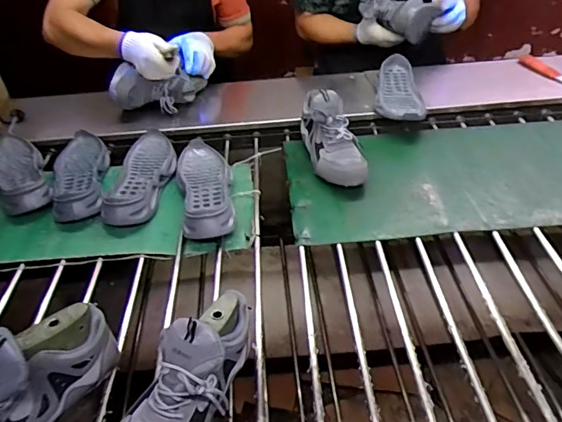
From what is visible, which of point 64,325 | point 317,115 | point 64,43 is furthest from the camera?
point 64,43

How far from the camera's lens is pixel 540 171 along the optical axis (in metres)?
0.978

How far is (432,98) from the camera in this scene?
1.347 metres

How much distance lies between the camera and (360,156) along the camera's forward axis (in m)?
0.904

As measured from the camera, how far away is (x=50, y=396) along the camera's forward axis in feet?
1.816

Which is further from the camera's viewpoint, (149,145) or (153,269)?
(153,269)

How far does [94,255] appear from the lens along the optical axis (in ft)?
2.661

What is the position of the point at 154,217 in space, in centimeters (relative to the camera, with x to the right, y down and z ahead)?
(-24.4, 1.3, 88.8)

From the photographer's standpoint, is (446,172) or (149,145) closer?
(446,172)

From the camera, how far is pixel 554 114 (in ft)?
3.664

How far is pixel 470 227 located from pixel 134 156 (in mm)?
700

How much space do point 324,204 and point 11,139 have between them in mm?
720

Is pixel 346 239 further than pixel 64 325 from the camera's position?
Yes

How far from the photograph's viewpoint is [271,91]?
139.6 cm

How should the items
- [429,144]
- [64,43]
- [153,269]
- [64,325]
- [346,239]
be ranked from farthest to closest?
[64,43], [153,269], [429,144], [346,239], [64,325]

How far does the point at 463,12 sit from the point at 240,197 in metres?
0.849

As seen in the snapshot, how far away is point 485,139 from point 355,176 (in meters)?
0.374

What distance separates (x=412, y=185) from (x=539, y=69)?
1.879 feet

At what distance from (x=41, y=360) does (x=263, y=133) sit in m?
0.738

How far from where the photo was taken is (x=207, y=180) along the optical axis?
3.101 feet

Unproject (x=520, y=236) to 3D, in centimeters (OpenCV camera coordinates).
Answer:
(63.3, 6.8, 122.0)

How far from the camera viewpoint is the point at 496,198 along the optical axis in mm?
870

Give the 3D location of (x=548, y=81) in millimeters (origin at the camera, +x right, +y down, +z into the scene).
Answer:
(683, -330, 1177)
